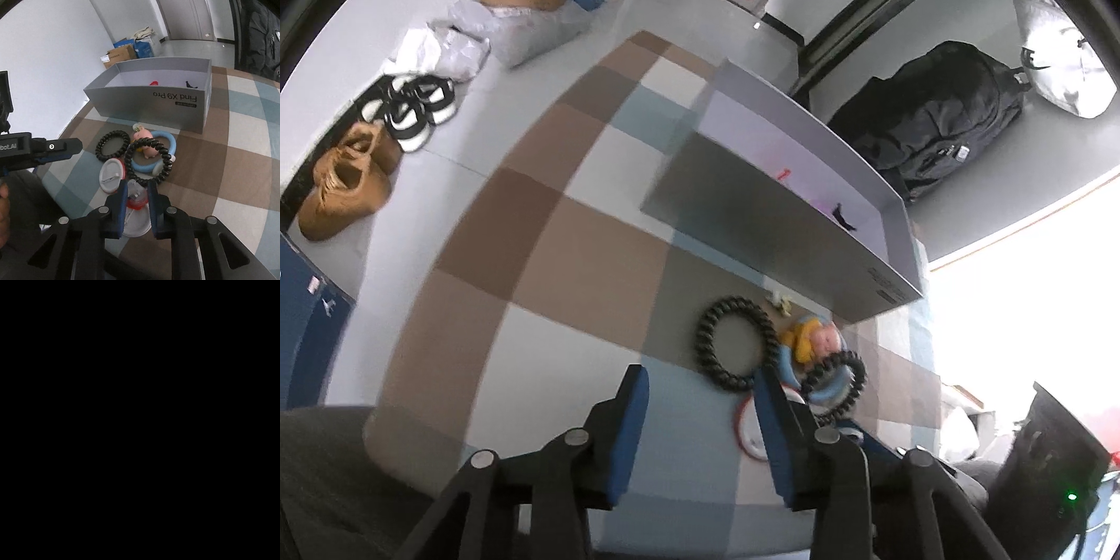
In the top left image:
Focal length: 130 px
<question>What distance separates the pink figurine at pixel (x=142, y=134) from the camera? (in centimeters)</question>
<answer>14.5 centimeters</answer>
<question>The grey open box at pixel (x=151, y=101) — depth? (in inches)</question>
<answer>5.9 inches</answer>
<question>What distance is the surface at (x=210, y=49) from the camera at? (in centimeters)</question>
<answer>131.3 centimeters</answer>
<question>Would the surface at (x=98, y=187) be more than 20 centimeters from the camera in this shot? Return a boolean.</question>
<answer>false</answer>
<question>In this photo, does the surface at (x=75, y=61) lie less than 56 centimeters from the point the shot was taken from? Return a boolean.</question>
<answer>false</answer>
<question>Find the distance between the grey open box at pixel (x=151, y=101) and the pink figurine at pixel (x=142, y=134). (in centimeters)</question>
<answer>4.0 centimeters</answer>
